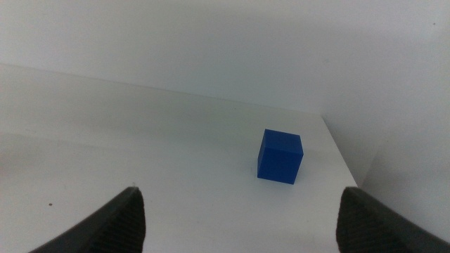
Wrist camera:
The width of the blue cube at 280,157 is 0.05 m.
The depth of the blue cube at 280,157 is 0.40 m.
